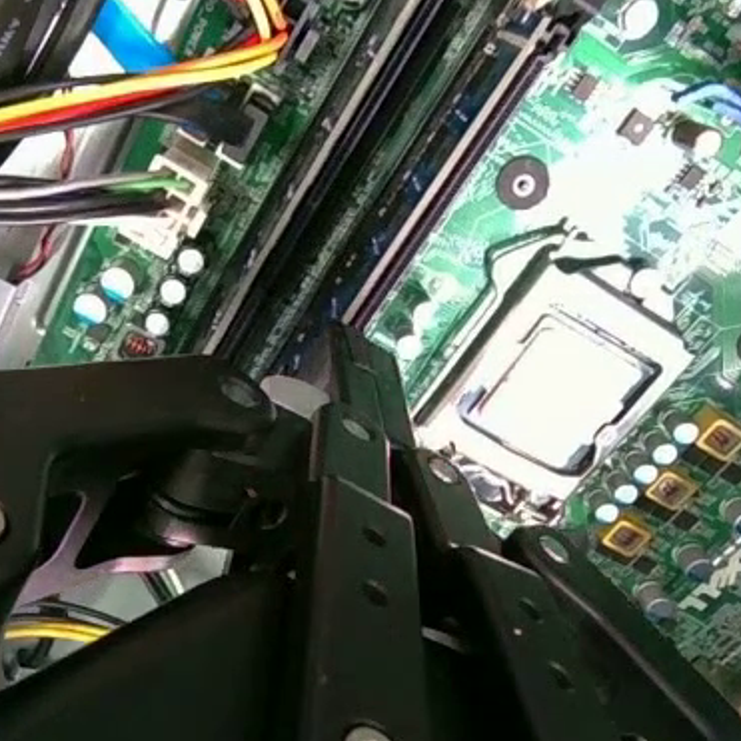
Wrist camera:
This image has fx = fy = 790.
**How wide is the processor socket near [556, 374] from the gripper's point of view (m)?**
Just about 0.049 m.

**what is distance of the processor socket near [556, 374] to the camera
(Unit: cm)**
Around 19.6 cm.

